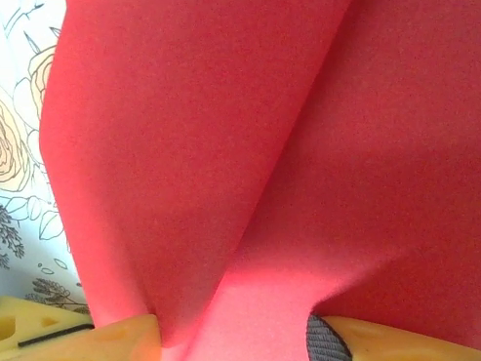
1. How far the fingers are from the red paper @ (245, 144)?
around 4.7 cm
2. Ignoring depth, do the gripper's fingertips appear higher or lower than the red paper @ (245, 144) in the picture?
lower
